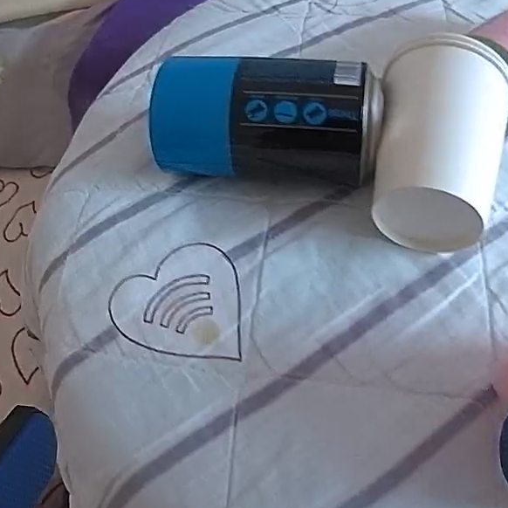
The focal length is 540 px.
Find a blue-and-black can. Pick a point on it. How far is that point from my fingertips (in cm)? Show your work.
Where the fingertips would meet: pixel (273, 396), depth ≈ 13.1 cm
Blue-and-black can: pixel (225, 116), depth ≈ 25.3 cm
Ahead = object depth - fingertip depth = 25.3 - 13.1 = 12.2 cm
Right of the fingertips ≈ -2.3 cm
Down from the fingertips ≈ -10.2 cm
Straight-line distance = √(ahead² + right² + down²) = √(12.2² + (-2.3)² + (-10.2)²) = 16.1 cm
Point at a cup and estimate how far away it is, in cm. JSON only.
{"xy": [449, 89], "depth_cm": 23.8}
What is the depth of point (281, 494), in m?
0.20
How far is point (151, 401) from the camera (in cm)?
22.6
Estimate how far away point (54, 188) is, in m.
0.32
